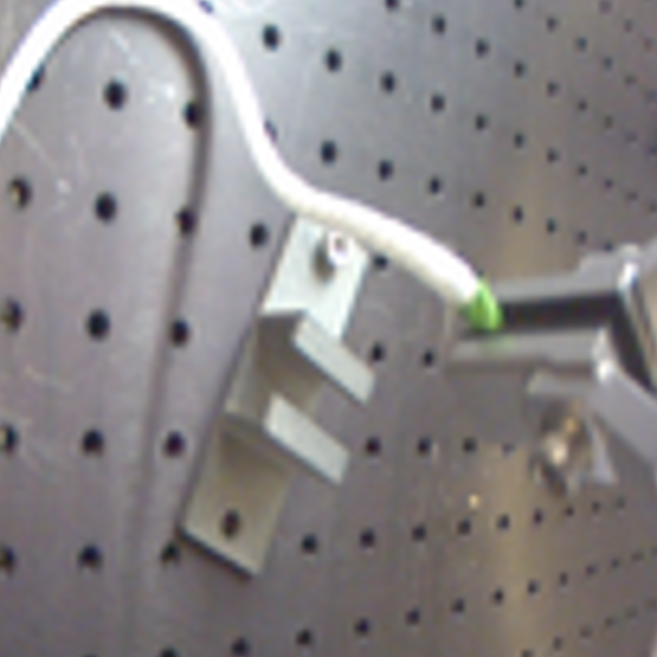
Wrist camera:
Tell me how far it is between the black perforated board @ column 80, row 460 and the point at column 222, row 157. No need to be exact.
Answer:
0.08m
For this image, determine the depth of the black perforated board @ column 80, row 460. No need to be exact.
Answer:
0.18m
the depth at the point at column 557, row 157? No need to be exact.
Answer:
0.30m
